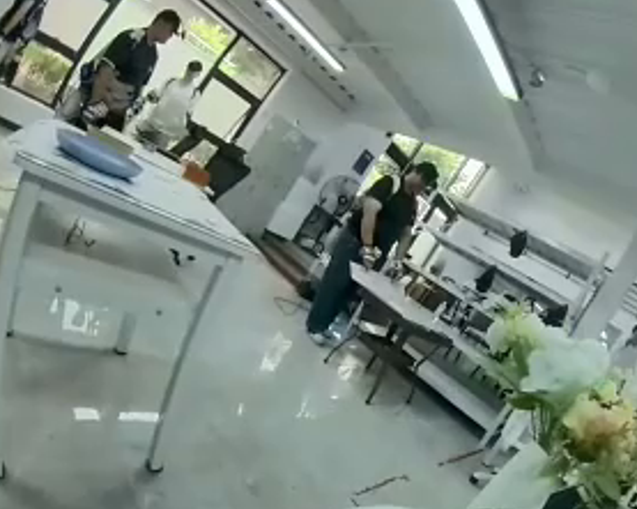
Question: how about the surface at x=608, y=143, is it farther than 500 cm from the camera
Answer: no

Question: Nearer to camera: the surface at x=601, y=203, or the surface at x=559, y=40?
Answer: surface at x=559, y=40

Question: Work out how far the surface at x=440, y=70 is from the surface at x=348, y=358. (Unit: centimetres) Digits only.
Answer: 300

